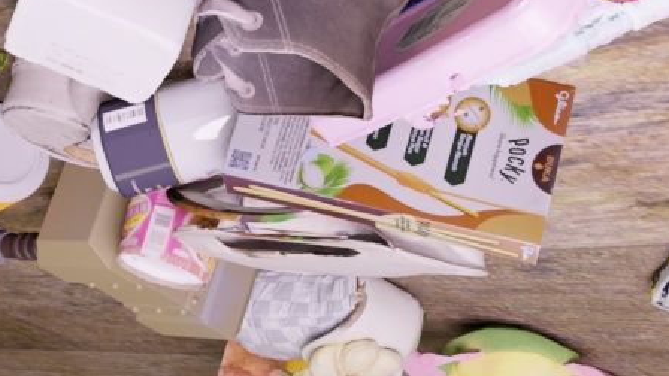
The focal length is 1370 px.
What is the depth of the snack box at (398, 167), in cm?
80.3
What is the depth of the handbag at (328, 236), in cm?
90.9
